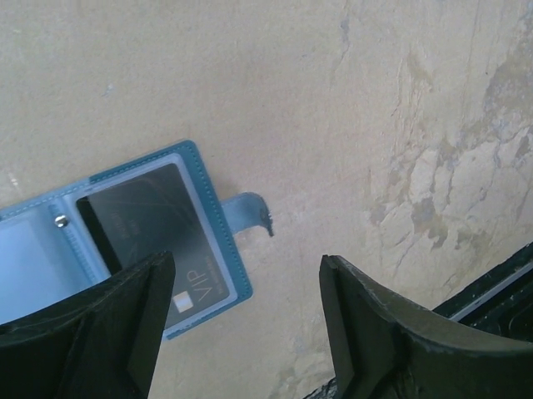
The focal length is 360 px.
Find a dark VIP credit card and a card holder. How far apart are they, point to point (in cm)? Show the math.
Dark VIP credit card: at (141, 216), depth ≈ 18.9 cm
Card holder: at (11, 262), depth ≈ 16.6 cm
Offset across the image ≈ 5.7 cm
Depth offset = 18.9 - 16.6 = 2.3 cm
Total distance = √(offset across the image² + depth offset²) = √(5.7² + 2.3²) = 6.1 cm
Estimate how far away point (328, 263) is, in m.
0.136
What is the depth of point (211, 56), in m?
0.202
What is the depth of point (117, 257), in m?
0.187
